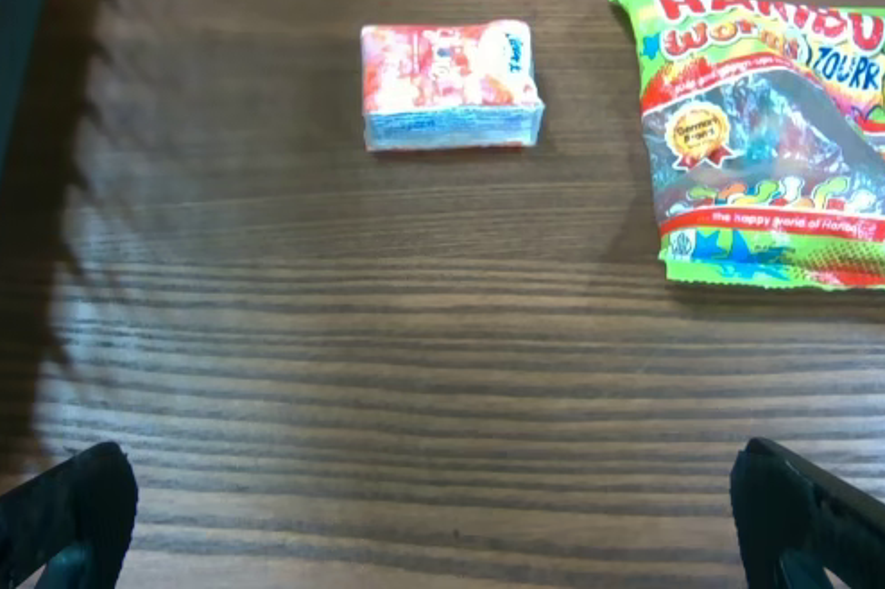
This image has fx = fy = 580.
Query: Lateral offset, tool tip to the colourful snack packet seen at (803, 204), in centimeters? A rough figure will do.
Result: 13cm right
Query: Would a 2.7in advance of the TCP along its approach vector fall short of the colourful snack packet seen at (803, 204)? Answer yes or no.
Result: Yes
